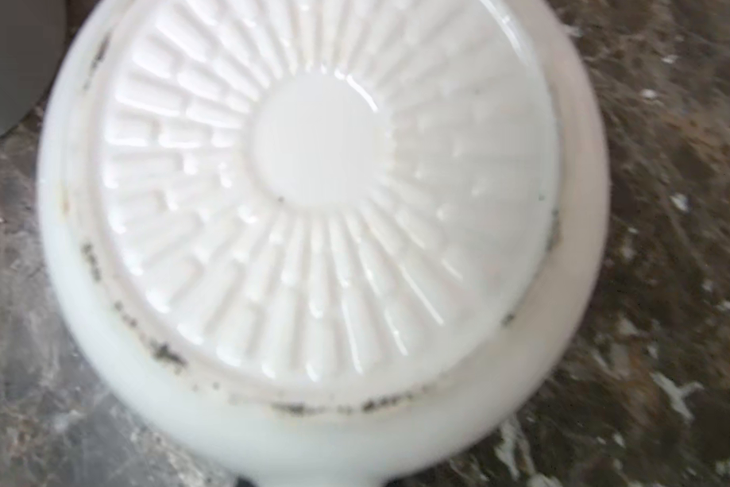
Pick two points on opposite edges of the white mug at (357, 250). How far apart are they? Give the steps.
True span: about 7.9 cm
Endpoints: (115, 393), (598, 110)
Apparent span = sqrt((598 - 115)^2 + (393 - 110)^2) = 560 px
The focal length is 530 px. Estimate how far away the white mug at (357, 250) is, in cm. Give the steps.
Depth = focal length * true span / apparent span = 530 * 7.9 / 560 = 7.5 cm
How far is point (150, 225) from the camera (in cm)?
7.7
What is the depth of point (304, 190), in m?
0.079
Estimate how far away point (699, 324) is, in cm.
16.0
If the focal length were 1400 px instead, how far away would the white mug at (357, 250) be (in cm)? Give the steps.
Depth = focal length * true span / apparent span = 1400 * 7.9 / 560 = 19.8 cm
